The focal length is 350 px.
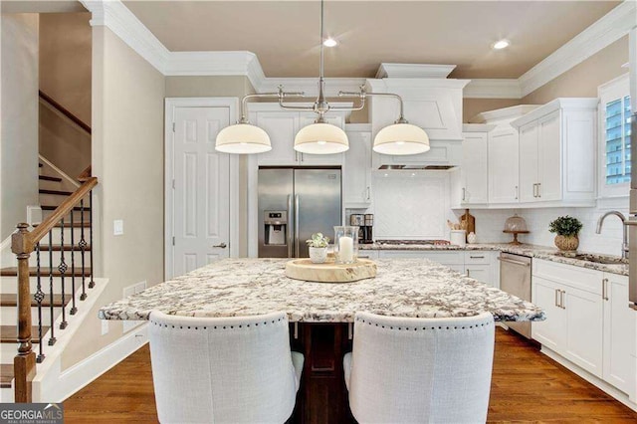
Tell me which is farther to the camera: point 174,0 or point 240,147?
point 174,0

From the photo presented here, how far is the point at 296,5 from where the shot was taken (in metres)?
2.85

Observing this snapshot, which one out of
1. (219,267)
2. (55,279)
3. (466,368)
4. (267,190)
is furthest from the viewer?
(267,190)

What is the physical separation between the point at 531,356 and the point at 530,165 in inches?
74.4

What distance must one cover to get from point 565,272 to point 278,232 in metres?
2.64

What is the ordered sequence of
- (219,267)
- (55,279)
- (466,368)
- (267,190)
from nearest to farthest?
1. (466,368)
2. (219,267)
3. (55,279)
4. (267,190)

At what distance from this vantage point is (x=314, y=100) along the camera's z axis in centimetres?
448

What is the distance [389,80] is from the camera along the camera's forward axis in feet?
12.8

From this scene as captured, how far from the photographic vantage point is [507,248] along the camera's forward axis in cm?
370

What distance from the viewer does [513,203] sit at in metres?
3.90

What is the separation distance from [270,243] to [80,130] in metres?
2.57

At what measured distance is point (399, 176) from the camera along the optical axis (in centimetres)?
446

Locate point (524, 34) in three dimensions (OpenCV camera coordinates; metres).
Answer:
(1.91, -1.65, 3.25)

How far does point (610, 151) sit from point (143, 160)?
425 cm

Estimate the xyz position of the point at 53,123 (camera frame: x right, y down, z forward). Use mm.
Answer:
(-3007, -999, 3967)

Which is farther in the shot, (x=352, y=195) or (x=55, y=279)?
(x=352, y=195)

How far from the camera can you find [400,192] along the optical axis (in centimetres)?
446

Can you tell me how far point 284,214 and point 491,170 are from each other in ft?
8.10

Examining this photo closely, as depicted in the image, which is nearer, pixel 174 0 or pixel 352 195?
pixel 174 0

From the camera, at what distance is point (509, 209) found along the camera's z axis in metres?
4.38

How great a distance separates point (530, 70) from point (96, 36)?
4.43 m

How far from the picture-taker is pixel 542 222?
3.91m

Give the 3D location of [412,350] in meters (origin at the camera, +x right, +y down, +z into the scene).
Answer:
(0.29, 0.43, 1.09)
